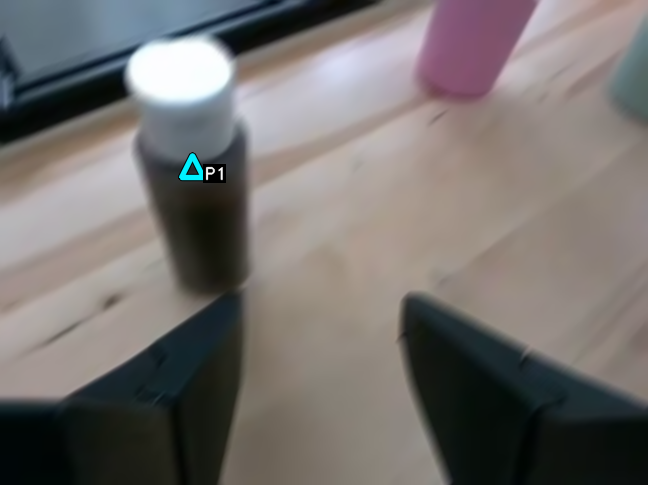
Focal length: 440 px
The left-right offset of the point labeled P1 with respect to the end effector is 3.7 cm to the left.
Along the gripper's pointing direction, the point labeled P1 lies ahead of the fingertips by 3.3 cm.
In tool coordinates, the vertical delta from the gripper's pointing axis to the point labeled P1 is 3.3 cm up.
